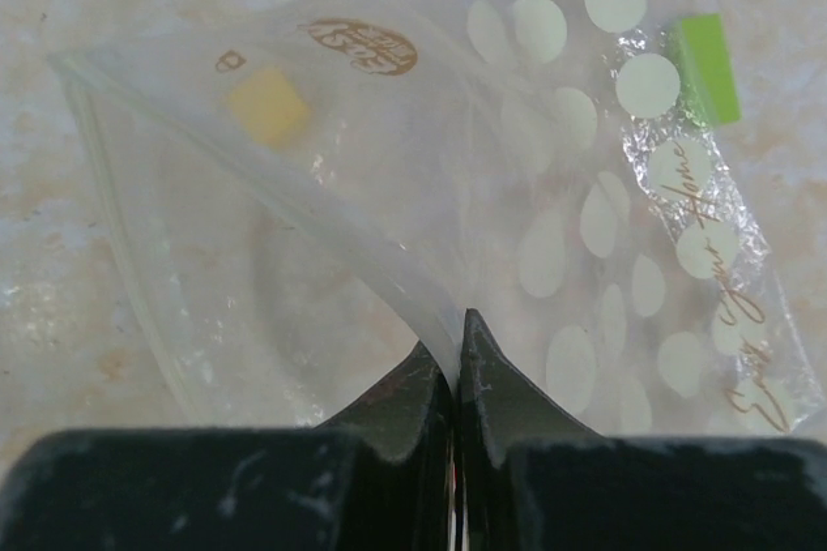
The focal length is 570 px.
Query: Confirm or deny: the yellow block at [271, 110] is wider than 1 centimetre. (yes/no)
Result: Yes
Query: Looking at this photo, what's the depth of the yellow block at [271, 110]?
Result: 253 millimetres
